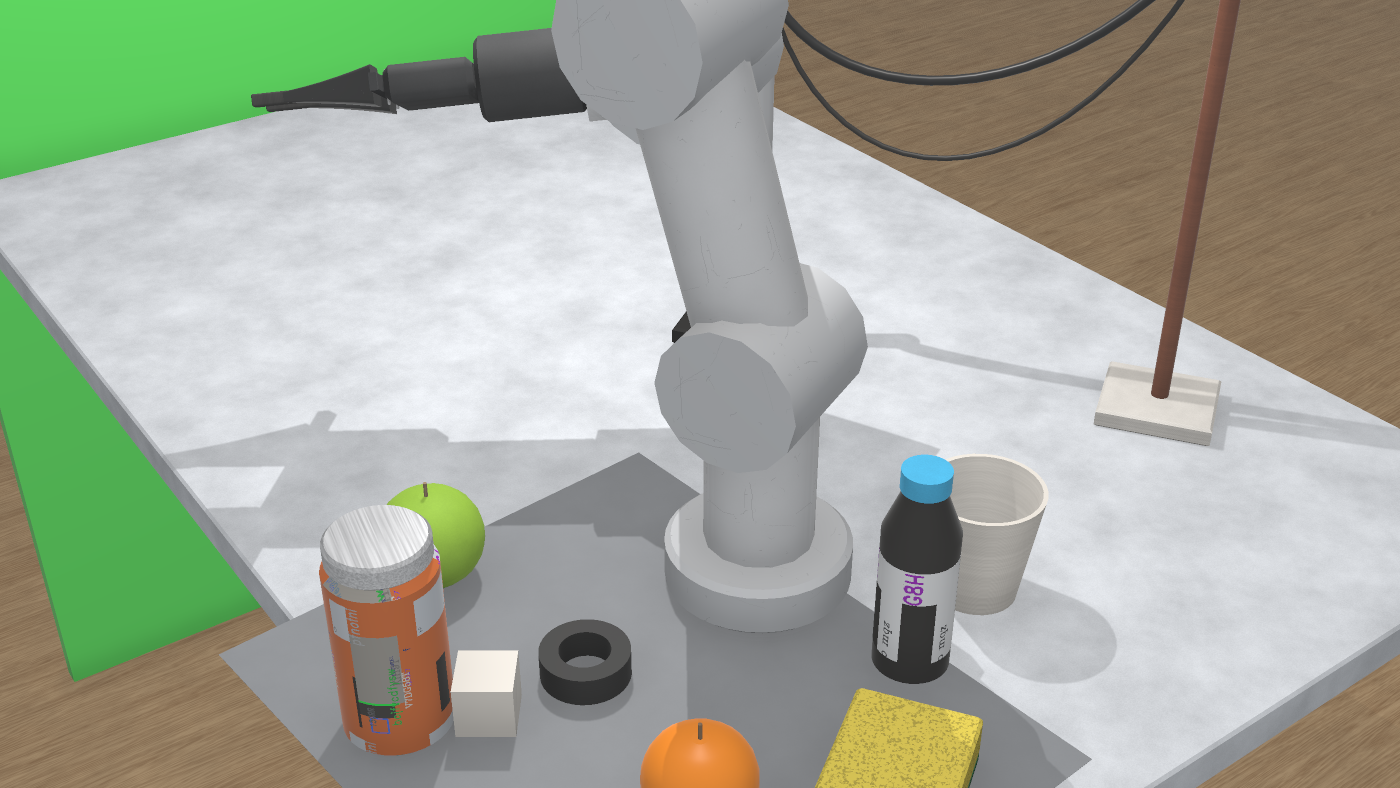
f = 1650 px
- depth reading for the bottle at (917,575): 0.952 m
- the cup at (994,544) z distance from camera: 1.009 m
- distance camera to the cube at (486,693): 0.940 m
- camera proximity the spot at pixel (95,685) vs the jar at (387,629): The jar at (387,629)
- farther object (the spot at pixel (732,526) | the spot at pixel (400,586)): The spot at pixel (732,526)
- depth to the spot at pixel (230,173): 1.607 m
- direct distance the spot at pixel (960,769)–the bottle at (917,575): 0.115 m
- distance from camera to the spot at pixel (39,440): 1.742 m
